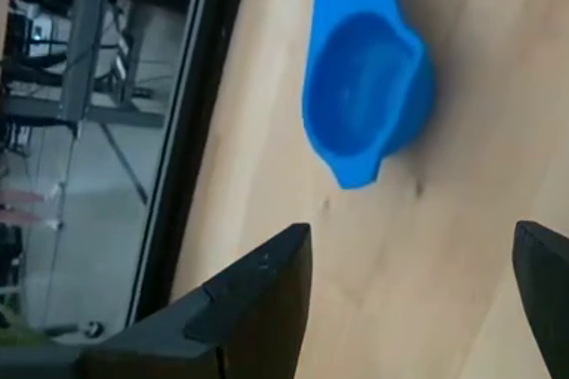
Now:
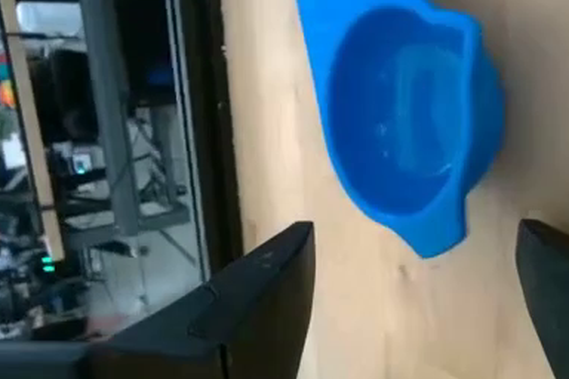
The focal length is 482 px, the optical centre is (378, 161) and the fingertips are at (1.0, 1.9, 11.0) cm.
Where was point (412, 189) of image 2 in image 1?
[351, 140]
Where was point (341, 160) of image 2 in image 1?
[308, 109]
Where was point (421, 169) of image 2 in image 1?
[361, 130]
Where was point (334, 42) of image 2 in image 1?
[331, 25]
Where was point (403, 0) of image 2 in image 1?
[387, 13]
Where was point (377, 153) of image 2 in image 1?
[336, 111]
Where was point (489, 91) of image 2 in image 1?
[421, 90]
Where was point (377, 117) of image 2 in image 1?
[344, 85]
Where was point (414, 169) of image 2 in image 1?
[357, 128]
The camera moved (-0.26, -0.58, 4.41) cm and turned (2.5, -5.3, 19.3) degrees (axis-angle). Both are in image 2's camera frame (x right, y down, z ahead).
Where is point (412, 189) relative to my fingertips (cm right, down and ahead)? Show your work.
Same point in image 1: (351, 140)
Lens distortion: small
With the camera's turn undone = (351, 140) rotated by (-2.5, 5.3, -19.3) degrees = (393, 163)
Shift in y = 163 − 189 = -26 px
Pixels from centre = 163 − 161 = 2 px
Depth = (focal length × move down − pixels from centre × move ahead) ÷ shift = (482 × (-0.58) − 2 × 4.41) ÷ (-26) = (-279.56 − 8.82) ÷ (-26) = -288.38 ÷ (-26) = 11.1 cm
Right of the camera = (x − centre x) × depth ÷ focal length = (412 − 378) × 11.1 ÷ 482 = 0.8 cm
Down from the camera = (y − centre y) × depth ÷ focal length = (189 − 161) × 11.1 ÷ 482 = 0.6 cm
Offset = (right, down, depth) − fingertips = (0.8, 0.6, 11.1) − (1.0, 1.9, 11.0) = (-0.2, -1.3, 0.1) cm
Between the fingers? maybe
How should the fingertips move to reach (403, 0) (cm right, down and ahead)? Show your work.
Same point in image 1: (387, 13)
Lens distortion: small
With the camera's turn undone = (387, 13) rotated by (-2.5, 5.3, -19.3) degrees = (385, 33)
Shift in y = 33 − 0 = 33 px
Pixels from centre = 33 − 161 = -128 px
Depth = (focal length × move down − pixels from centre × move ahead) ÷ shift = (482 × (-0.58) − (-128) × 4.41) ÷ 33 = (-279.56 − (-564.48)) ÷ 33 = 284.92 ÷ 33 = 8.6 cm
Right of the camera = (x − centre x) × depth ÷ focal length = (403 − 378) × 8.6 ÷ 482 = 0.4 cm
Down from the camera = (y − centre y) × depth ÷ focal length = (0 − 161) × 8.6 ÷ 482 = -2.9 cm
Offset = (right, down, depth) − fingertips = (0.4, -2.9, 8.6) − (1.0, 1.9, 11.0) = (-0.6, -4.8, -2.4) cm
Between the fingers? no
